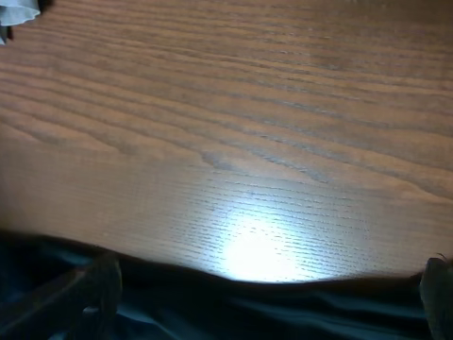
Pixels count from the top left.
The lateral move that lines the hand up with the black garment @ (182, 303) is 3.2 inches to the left.
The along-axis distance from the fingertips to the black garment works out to 5.2 inches.
